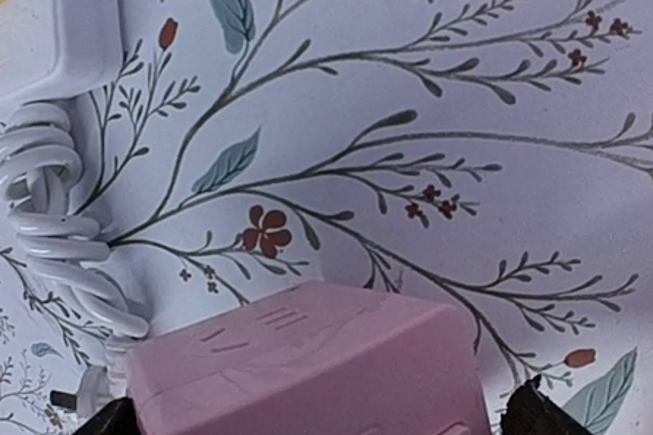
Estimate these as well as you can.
<question>Quick one: depth of the pink cube socket at pixel (x=316, y=394) (millimeters)? Leave out the unit.</question>
<answer>72</answer>
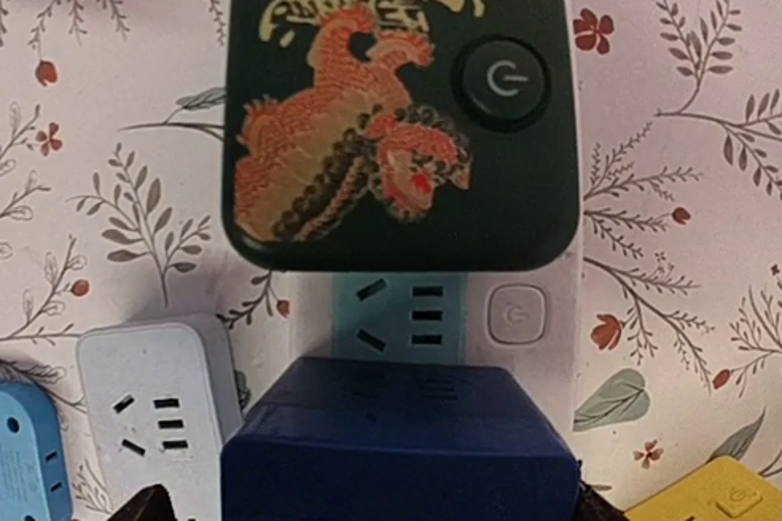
<question>Quick one: depth of the plug at pixel (x=397, y=99) (millimeters)? Leave out the unit.</question>
<answer>79</answer>
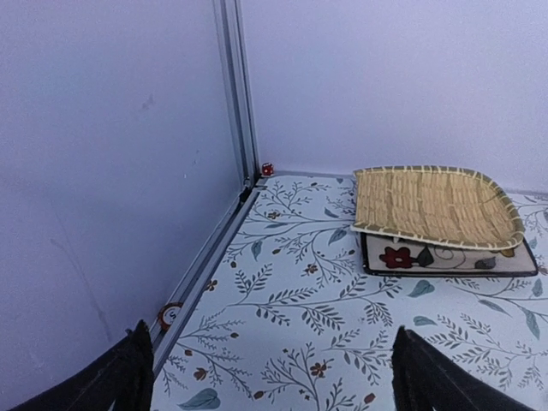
<question>Quick one: depth of the flower-painted dish at pixel (x=445, y=259) (millimeters)? Leave out the unit.</question>
<answer>267</answer>
